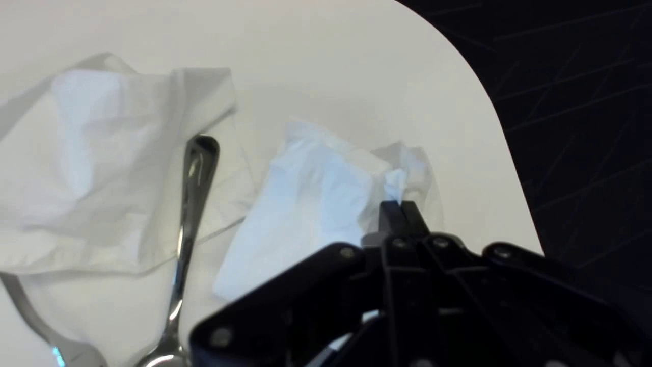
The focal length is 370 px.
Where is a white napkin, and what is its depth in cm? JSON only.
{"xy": [98, 128], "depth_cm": 16.3}
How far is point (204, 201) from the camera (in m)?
0.218
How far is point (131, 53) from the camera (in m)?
0.209
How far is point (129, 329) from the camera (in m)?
0.206
